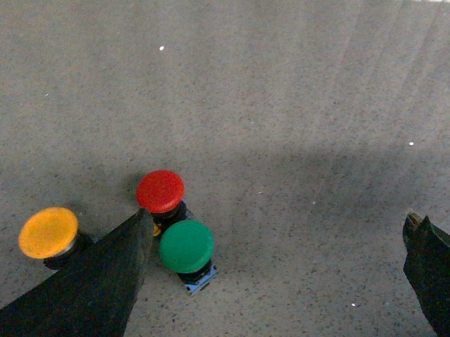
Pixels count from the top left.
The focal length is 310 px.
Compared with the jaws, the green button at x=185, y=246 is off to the left.
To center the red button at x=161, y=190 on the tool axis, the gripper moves 7.6 centimetres left and 7.5 centimetres down.
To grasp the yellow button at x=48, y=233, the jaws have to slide left.
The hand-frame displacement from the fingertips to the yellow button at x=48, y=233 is 14.5 centimetres left, 8.2 centimetres down and 7.8 centimetres forward.
